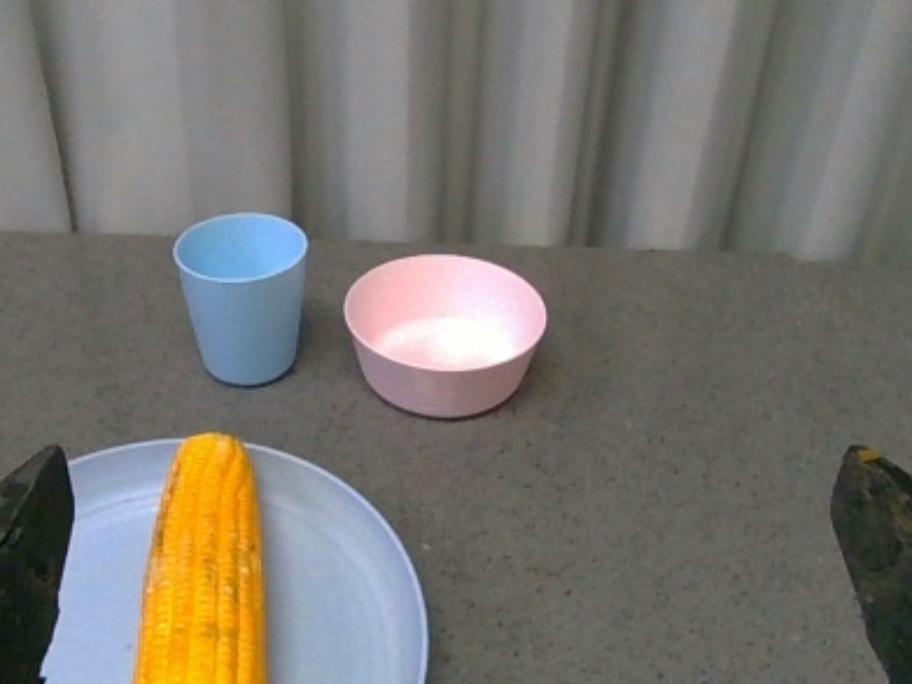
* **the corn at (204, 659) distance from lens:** 34 centimetres
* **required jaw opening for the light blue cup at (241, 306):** 7 centimetres
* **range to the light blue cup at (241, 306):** 52 centimetres
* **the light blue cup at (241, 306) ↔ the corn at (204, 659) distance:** 22 centimetres
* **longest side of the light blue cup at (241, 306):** 11 centimetres
